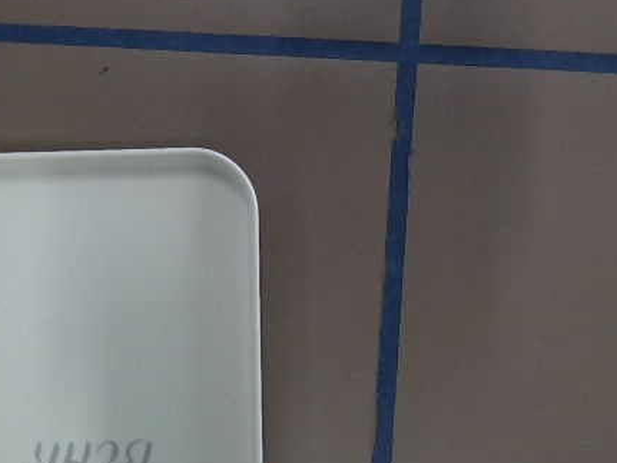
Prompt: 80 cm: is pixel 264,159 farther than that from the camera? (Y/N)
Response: N

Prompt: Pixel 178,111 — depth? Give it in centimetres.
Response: 34.8

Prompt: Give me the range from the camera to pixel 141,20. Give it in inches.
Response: 13.8

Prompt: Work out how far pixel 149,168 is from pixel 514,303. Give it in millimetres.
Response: 200

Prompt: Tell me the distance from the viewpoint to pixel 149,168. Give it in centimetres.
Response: 34.4

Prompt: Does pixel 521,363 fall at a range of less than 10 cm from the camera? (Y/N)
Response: N

